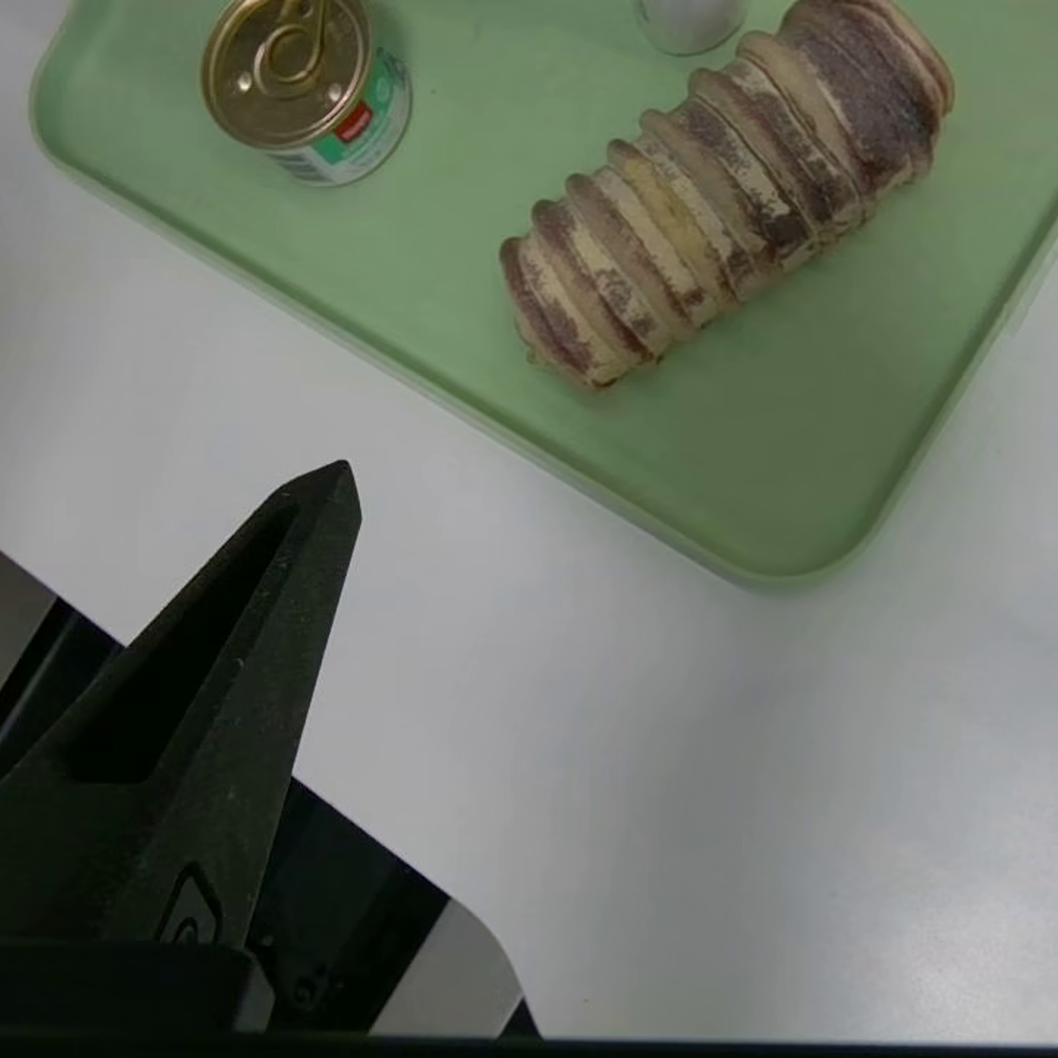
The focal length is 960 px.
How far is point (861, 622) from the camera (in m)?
0.302
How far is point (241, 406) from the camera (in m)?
0.360
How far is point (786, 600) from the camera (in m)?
0.308
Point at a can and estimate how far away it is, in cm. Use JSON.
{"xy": [300, 80], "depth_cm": 32.8}
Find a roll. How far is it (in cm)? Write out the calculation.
Location: (719, 175)
Edges: (664, 111), (786, 275)
Apparent size = √((786 − 664)² + (275 − 111)²) = 204 px
Real size ≈ 6.2 cm
Depth = focal length × real size ÷ apparent size = 960 × 6.2 ÷ 204 = 29.2 cm
